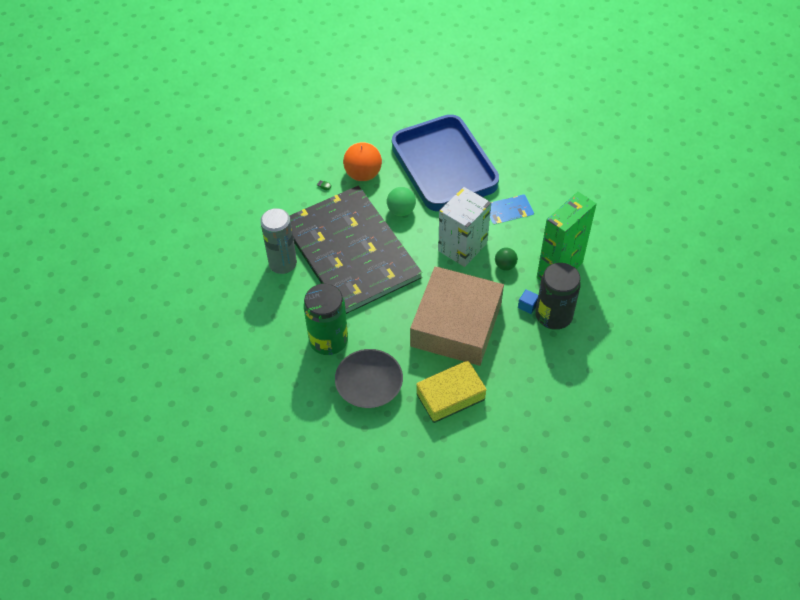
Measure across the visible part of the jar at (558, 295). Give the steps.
Actual span ~ 6.7 cm
Edges: (539, 292), (577, 299)
Span in the image = sqrt((577 - 539)**2 + (299 - 292)**2) = 39 px
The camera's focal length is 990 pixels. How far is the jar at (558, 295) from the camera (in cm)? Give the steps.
Depth = focal length * actual span / span in the image = 990 * 6.7 / 39 = 170.1 cm
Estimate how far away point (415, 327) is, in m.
1.717
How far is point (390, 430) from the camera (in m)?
1.670
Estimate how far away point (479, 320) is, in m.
1.724
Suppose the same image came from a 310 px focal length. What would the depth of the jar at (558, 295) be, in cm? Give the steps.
Depth = focal length * actual span / span in the image = 310 * 6.7 / 39 = 53.3 cm
